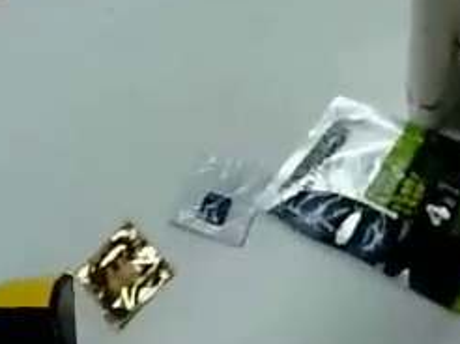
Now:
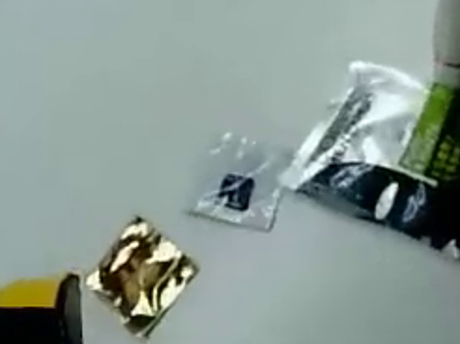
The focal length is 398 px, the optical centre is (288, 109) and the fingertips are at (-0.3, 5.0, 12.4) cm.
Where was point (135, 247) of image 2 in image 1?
[122, 249]
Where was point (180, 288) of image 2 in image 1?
[156, 288]
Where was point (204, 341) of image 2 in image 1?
[178, 338]
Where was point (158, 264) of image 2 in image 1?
[140, 266]
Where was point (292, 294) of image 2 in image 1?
[255, 304]
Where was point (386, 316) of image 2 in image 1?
[337, 333]
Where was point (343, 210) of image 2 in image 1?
[309, 233]
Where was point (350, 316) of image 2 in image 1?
[304, 330]
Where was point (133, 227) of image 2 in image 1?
[123, 231]
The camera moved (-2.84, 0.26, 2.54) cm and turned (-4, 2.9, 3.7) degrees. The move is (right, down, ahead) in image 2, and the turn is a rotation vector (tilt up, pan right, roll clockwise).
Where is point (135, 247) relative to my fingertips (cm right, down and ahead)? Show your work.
Same point in image 1: (122, 249)
Lens distortion: too large to triangulate
Estimated depth ≈ 23.8 cm
Right of the camera ≈ -10.1 cm
Down from the camera ≈ 9.2 cm
From the fingertips = (right, down, depth) - fingertips = (-10.1, 9.2, 23.8) - (-0.3, 5.0, 12.4) = (-9.8, 4.2, 11.4) cm
Between the fingers? no
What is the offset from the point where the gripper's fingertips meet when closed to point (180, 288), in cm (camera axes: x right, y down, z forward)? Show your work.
Same point in image 1: (156, 288)
Lens distortion: too large to triangulate
Estimated depth ≈ 21.7 cm
Right of the camera ≈ -6.5 cm
Down from the camera ≈ 10.9 cm
From the fingertips = (right, down, depth) - fingertips = (-6.5, 10.9, 21.7) - (-0.3, 5.0, 12.4) = (-6.2, 5.9, 9.3) cm
Between the fingers? no
